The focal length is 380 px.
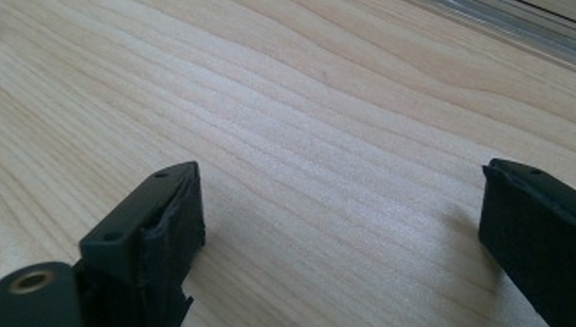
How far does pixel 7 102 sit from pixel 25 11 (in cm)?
4.6

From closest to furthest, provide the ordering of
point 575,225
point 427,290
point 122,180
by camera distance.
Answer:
point 575,225 < point 427,290 < point 122,180

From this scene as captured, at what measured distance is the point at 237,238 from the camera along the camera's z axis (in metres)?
0.10

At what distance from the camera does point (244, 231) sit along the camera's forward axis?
10.5 cm

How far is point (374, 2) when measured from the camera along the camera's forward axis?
146mm

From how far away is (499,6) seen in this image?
0.463ft

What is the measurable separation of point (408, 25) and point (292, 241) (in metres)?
0.09

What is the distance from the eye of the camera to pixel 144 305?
64 mm

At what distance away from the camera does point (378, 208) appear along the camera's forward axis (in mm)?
106

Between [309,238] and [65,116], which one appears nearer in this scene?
[309,238]

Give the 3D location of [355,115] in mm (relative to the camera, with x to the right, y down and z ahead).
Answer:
(22, -15, 121)

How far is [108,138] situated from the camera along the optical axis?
122 millimetres

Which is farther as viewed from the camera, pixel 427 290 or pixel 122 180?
pixel 122 180

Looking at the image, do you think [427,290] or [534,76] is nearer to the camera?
[427,290]

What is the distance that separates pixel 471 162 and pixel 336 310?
5.9 cm

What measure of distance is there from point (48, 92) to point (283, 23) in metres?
0.09

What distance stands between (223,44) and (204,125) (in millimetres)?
35

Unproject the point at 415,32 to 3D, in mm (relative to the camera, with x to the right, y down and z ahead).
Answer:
(47, -48, 137)

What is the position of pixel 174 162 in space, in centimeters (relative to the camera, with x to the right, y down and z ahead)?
(-3.4, 0.0, 11.7)

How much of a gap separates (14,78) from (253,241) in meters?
0.10

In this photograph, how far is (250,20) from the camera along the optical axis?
14.4 centimetres

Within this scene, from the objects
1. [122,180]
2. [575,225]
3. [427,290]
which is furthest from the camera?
[122,180]

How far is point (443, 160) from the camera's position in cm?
11.2
